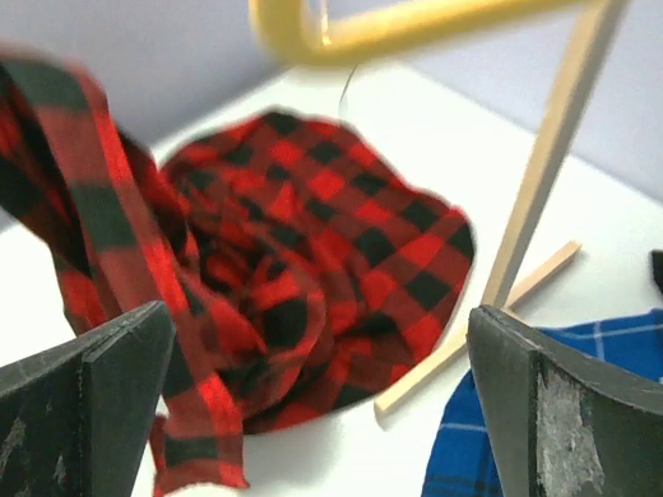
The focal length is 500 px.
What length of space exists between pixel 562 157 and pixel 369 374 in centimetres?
25.2

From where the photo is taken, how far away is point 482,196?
586 mm

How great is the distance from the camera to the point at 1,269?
0.561 meters

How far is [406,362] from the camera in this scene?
459 mm

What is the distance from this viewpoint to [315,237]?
55.1 cm

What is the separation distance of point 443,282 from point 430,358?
0.296 feet

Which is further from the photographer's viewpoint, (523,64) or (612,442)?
(523,64)

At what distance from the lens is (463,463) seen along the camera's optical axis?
1.309 ft

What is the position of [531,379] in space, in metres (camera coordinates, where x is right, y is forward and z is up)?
(0.041, 0.101, -0.027)

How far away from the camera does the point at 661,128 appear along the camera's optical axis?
51.9cm

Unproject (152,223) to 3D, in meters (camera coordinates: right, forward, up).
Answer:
(-0.100, 0.280, 0.014)

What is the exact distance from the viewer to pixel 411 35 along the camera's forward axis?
13.1 cm

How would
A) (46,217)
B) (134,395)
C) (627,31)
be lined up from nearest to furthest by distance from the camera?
(134,395) < (46,217) < (627,31)

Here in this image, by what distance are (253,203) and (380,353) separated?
0.233 metres

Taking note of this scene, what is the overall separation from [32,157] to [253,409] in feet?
0.785

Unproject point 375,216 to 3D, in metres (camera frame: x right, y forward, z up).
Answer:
(0.050, 0.570, 0.037)

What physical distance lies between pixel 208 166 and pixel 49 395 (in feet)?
1.801

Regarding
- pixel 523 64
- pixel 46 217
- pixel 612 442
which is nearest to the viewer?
pixel 612 442

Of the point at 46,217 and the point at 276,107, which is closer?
the point at 46,217

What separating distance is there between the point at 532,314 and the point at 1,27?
2.015 ft

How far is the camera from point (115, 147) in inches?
11.01

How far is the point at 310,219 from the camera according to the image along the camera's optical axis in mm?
558

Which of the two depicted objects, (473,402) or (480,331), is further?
(473,402)
